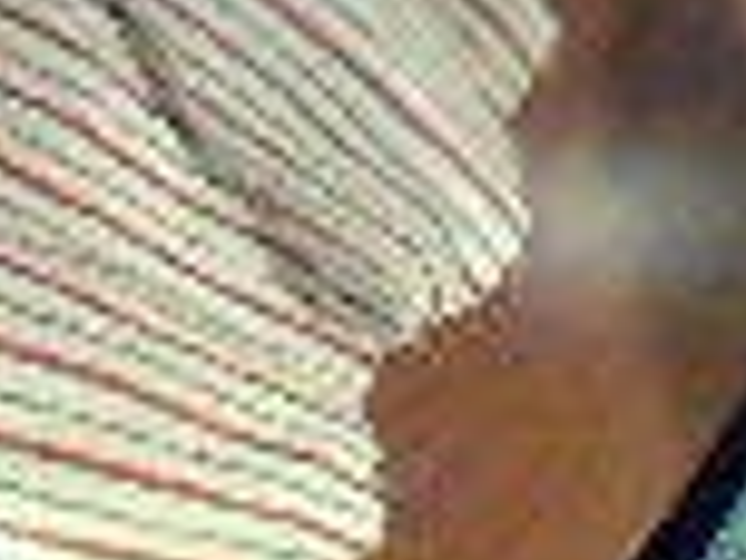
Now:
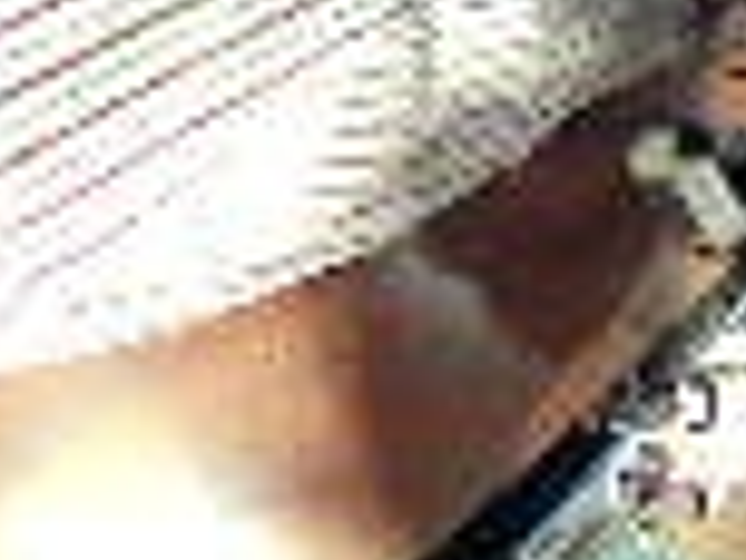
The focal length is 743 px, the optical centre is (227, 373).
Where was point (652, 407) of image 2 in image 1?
out of view
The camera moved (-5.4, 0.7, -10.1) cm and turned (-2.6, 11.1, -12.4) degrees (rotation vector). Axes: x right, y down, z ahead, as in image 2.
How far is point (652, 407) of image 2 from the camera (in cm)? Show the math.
Same point in image 1: out of view, so can't triangulate
Estimated depth ≈ 77.4 cm
